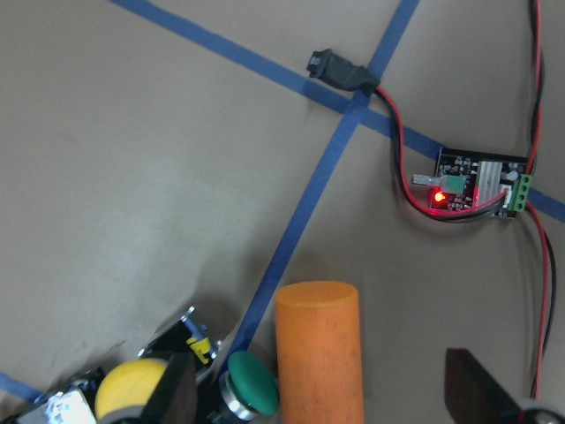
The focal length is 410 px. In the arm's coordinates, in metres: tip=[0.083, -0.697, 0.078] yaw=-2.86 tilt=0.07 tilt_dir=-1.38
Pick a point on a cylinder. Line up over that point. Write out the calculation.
Cylinder: at (316, 313)
Spot straight below the gripper: (309, 323)
Gap right in the image ~ 0.003 m
Gap up in the image ~ 0.005 m
Image right, in the arm's axes = (cos(yaw), sin(yaw)) = (cos(-2.86), sin(-2.86)) = (-0.961, -0.278)
Image up, in the arm's axes = (-sin(yaw), cos(yaw)) = (0.278, -0.961)
Move = gap right * image right + gap up * image up = 0.003 * (-0.961, -0.278) + 0.005 * (0.278, -0.961) = (-0.001, -0.006) m
New position = tip + move = (0.083, -0.697) + (-0.001, -0.006) = (0.082, -0.703) m
Distance to move = sqrt((-0.001)**2 + (-0.006)**2) = 0.006 m
Lined up already (within 0.02 m)? 0.006 < 0.02, so yes
